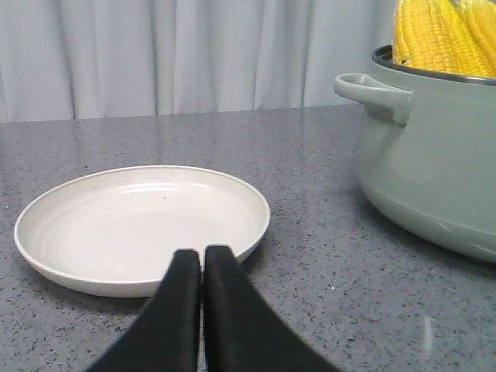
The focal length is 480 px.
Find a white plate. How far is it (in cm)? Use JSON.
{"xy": [103, 232], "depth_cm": 40.0}
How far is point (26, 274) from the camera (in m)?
0.36
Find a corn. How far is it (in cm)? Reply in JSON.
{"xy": [494, 31], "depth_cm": 43.8}
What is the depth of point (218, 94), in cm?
79.4
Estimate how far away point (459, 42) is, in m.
0.43
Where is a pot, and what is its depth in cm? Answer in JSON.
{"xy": [439, 168], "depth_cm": 33.1}
